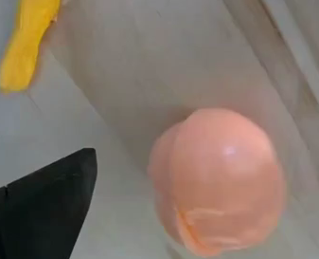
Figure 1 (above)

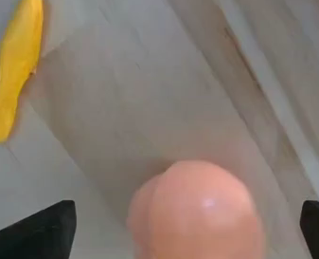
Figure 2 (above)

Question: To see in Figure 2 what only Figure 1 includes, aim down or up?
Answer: Down

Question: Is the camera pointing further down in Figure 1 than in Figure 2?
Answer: Yes

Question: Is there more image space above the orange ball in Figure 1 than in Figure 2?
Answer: No

